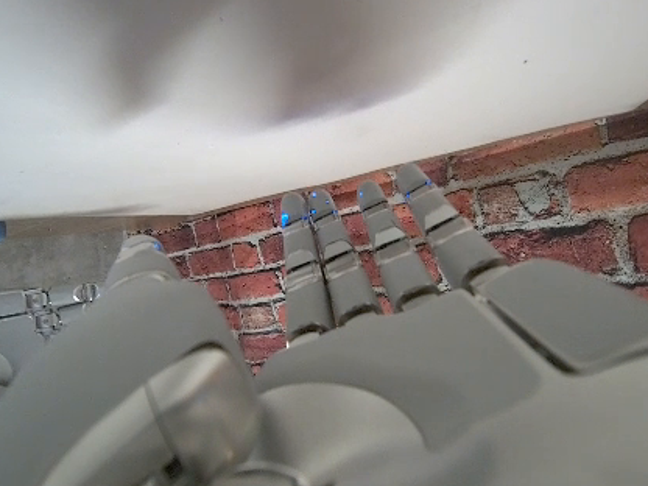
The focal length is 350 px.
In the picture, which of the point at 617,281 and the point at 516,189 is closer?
the point at 617,281

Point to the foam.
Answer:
(211, 56)

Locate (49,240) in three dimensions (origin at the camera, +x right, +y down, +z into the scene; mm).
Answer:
(-632, -5, 771)

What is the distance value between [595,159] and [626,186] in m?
0.043

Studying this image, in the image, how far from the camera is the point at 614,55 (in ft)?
0.662

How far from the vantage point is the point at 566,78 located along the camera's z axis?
0.227 metres

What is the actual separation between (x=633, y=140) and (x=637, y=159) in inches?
0.89

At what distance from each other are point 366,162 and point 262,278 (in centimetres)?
49.2

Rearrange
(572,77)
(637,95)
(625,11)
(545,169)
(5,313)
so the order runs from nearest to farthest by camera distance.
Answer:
(625,11)
(572,77)
(637,95)
(5,313)
(545,169)

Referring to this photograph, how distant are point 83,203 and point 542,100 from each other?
0.438 meters

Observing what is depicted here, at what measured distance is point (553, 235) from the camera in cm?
45.1

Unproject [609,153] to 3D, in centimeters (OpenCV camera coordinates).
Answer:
(34.1, -9.9, 42.7)

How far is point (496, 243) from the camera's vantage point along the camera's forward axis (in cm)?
49.2

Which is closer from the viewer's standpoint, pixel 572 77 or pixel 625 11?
pixel 625 11

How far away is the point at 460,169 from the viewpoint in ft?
1.766

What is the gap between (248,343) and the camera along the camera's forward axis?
879 mm

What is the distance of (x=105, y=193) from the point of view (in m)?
0.332

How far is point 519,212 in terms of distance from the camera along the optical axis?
1.560 ft
